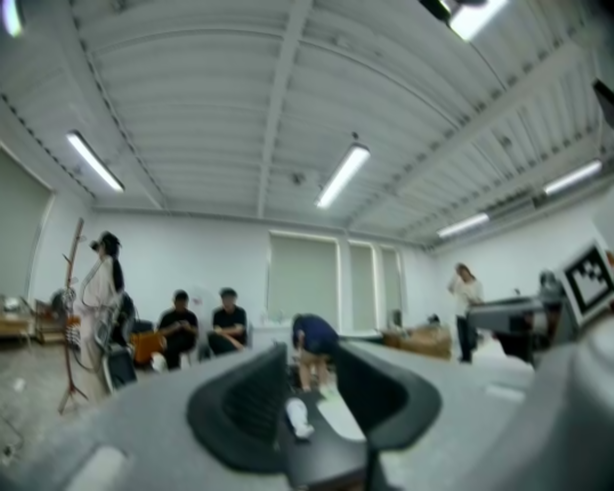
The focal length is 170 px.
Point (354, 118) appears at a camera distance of 5 ft.
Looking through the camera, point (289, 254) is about 11 ft away.
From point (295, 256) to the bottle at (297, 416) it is 10 ft.
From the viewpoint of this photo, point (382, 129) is 5 ft away.
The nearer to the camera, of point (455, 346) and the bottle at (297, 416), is the bottle at (297, 416).
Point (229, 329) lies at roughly 6 ft from the camera.
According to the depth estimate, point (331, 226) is 12 ft from the camera.
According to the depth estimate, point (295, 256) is 11 ft from the camera.
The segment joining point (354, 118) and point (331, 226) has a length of 7 ft.
